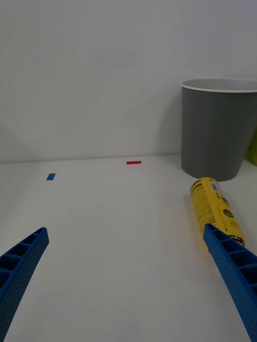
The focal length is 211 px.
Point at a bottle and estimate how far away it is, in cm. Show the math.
Pixel: (217, 211)
Edge pixels: (198, 223), (230, 208)
Size in the image = √((230 − 198)² + (223 − 208)²) = 35 px
Real size ≈ 6.2 cm
Distance from the camera = focal length × real size / size in the image = 211 × 6.2 / 35 = 37.4 cm
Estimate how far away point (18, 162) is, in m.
0.695
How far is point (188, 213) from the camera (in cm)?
44.5
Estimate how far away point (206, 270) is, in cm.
33.0
